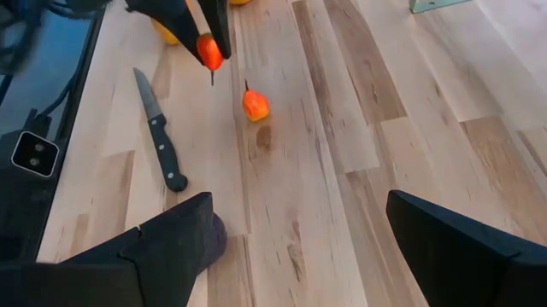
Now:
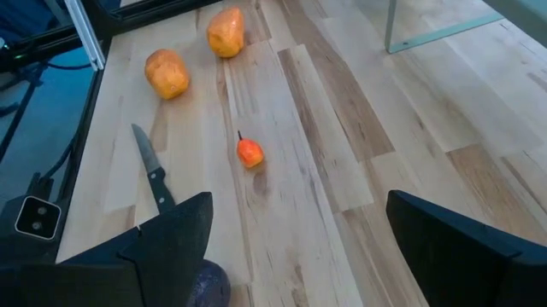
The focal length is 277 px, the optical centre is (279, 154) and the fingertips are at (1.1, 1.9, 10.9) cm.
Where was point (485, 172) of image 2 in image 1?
[499, 146]
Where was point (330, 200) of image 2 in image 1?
[334, 161]
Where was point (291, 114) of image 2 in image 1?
[302, 70]
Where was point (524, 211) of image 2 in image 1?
[533, 188]
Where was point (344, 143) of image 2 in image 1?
[354, 104]
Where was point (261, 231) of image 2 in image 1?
[262, 186]
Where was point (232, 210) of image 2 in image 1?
[233, 163]
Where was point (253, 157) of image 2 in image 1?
[258, 110]
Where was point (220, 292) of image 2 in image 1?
[216, 239]
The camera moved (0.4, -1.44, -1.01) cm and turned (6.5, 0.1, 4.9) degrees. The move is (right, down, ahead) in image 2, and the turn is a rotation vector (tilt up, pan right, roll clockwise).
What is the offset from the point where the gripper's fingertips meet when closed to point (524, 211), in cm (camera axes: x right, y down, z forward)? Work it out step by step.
In image 1: (533, 188)
Lens distortion: small
With the camera's turn undone = (533, 188) rotated by (-6.5, -0.1, -4.9) degrees = (540, 198)
Parallax in x = 540 - 524 = 16 px
Pixels from centre = 540 - 279 = 261 px
Depth = (focal length * move right - pixels from centre * move ahead) / parallax = (277 * 0.4 - 261 * (-1.01)) / 16 = (110.8 - (-263.61)) / 16 = 374.41 / 16 = 23.4 cm
Right of the camera: about 21.0 cm
Down from the camera: about 5.0 cm
From the fingertips = (right, down, depth) - fingertips = (21.0, 5.0, 23.4) - (1.1, 1.9, 10.9) = (19.9, 3.1, 12.5) cm
Would the fingertips close on that exact spot? no
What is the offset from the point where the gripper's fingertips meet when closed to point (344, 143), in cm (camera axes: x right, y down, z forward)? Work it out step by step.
In image 1: (354, 104)
Lens distortion: small
With the camera's turn undone = (354, 104) rotated by (-6.5, -0.1, -4.9) degrees = (349, 130)
Parallax in y = 130 - 143 = -13 px
Pixels from centre = 130 - 154 = -24 px
Depth = (focal length * move down - pixels from centre * move ahead) / parallax = (277 * (-1.44) - (-24) * (-1.01)) / (-13) = (-398.88 - 24.24) / (-13) = -423.12 / (-13) = 32.5 cm
Right of the camera = (x - centre x) * depth / focal length = (344 - 279) * 32.5 / 277 = 7.6 cm
Down from the camera = (y - centre y) * depth / focal length = (143 - 154) * 32.5 / 277 = -1.3 cm
From the fingertips = (right, down, depth) - fingertips = (7.6, -1.3, 32.5) - (1.1, 1.9, 10.9) = (6.5, -3.2, 21.6) cm
Would the fingertips close on that exact spot? no
